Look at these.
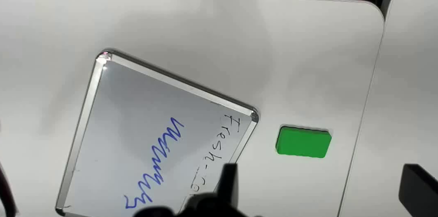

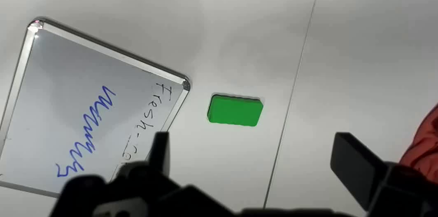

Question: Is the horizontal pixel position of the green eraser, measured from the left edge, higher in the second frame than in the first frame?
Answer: no

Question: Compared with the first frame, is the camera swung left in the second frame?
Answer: no

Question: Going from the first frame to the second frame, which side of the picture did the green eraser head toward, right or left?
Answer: left

